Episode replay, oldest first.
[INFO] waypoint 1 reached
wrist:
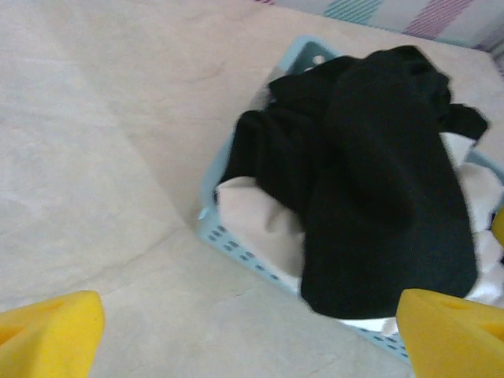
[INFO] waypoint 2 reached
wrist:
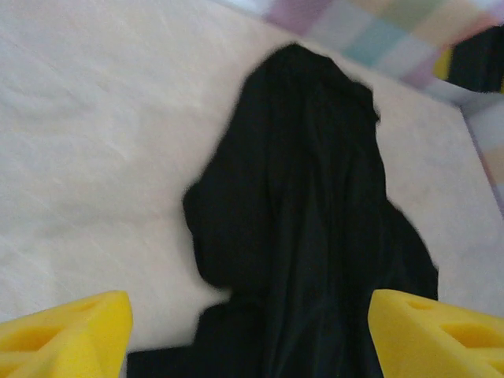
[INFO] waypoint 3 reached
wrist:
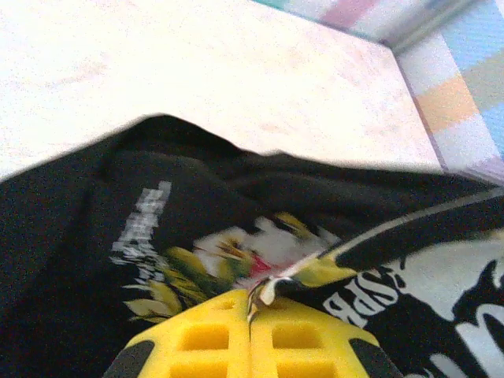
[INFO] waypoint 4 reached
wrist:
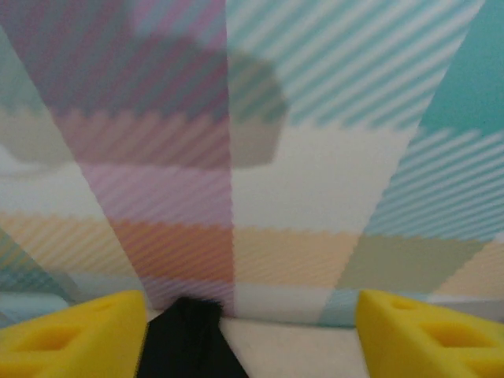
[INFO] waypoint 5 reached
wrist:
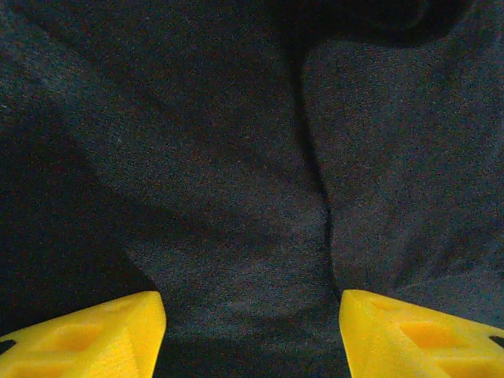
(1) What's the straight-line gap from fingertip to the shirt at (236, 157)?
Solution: About 4.5 cm.
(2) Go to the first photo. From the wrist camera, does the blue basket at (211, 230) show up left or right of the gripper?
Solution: Left.
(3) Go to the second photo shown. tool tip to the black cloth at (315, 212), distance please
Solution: About 26.8 cm.
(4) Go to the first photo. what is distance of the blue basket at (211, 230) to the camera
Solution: About 22.7 cm.
